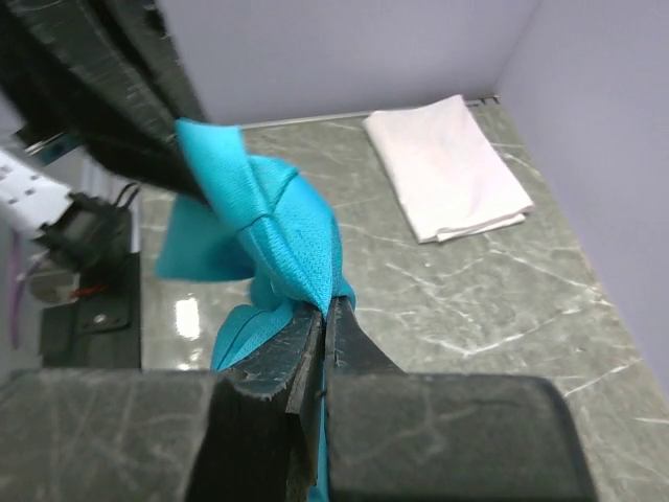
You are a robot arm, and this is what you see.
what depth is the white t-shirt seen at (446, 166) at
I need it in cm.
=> Roughly 71.9 centimetres
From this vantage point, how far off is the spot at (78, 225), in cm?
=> Roughly 47.8 centimetres
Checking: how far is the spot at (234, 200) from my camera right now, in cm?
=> Roughly 14.1 centimetres
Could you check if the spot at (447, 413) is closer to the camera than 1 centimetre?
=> No
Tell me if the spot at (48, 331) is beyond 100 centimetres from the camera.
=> No
